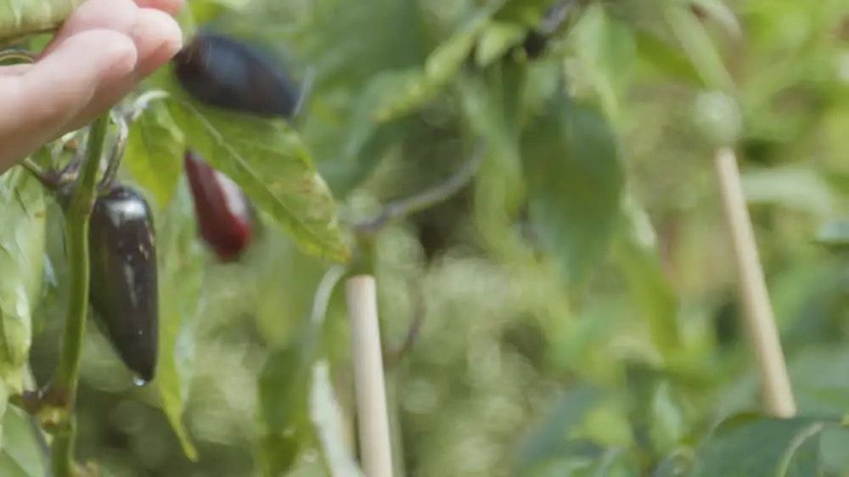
longer object the green leaf at 178,310 vs the shiny dark pepper at 126,277:
the green leaf
the shiny dark pepper at 126,277 physical width:
16 millimetres
the green leaf at 178,310 → the shiny dark pepper at 126,277 length:
56 millimetres
range to the shiny dark pepper at 126,277:
377 millimetres
the green leaf at 178,310 z distance from camera:
431 millimetres
